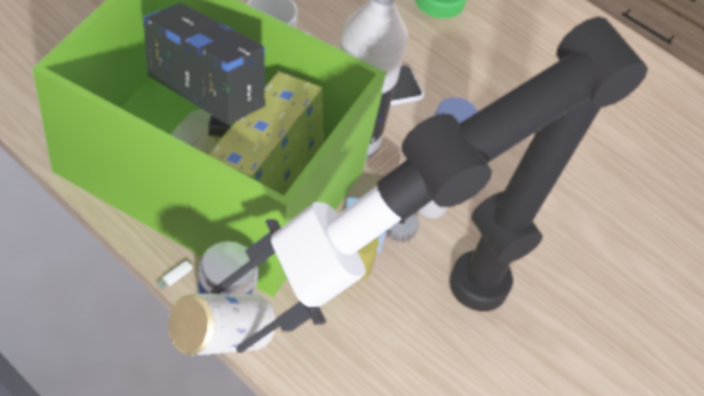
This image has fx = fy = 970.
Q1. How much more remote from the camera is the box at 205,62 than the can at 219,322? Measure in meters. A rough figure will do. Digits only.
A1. 0.2

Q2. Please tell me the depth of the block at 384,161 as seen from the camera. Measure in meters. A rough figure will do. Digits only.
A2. 1.5

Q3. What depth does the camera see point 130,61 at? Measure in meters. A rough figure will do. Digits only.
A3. 1.4

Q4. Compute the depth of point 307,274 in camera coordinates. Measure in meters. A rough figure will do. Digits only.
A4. 1.0

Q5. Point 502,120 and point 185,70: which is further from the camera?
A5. point 185,70

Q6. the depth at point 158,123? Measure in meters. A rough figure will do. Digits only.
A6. 1.5

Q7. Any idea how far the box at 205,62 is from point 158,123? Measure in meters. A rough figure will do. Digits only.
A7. 0.3

